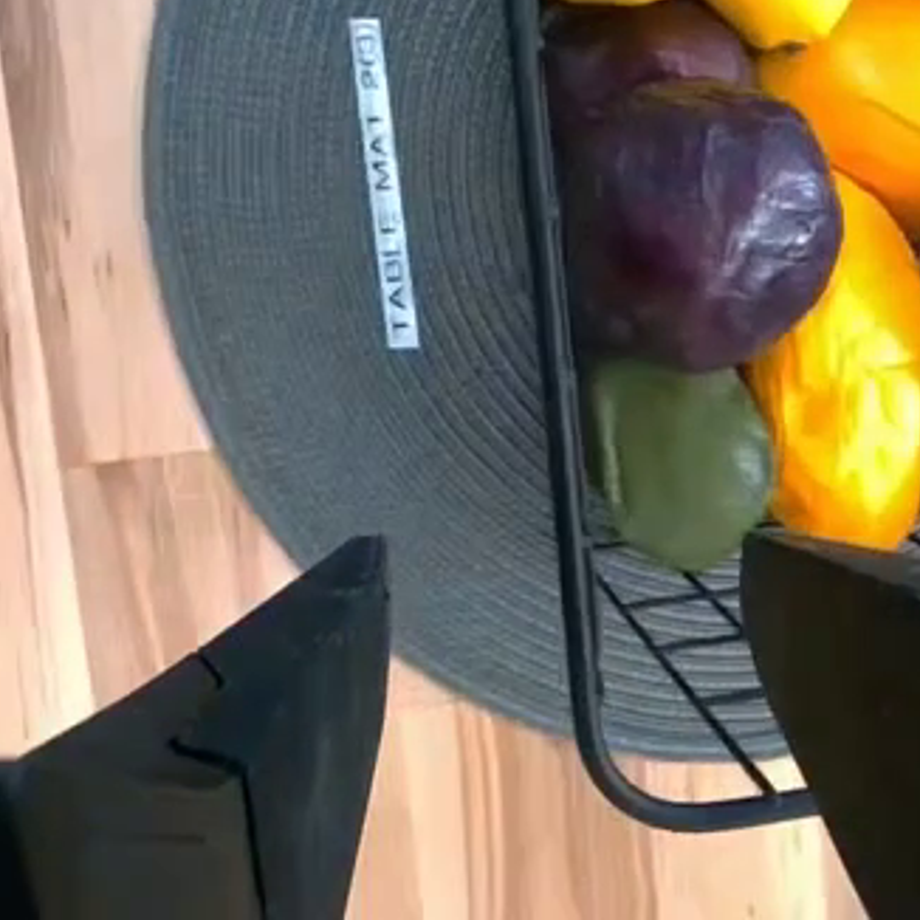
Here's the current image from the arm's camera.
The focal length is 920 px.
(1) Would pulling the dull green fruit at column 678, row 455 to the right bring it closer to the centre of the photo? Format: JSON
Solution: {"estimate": "no"}
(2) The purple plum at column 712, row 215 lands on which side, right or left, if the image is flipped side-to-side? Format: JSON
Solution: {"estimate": "left"}
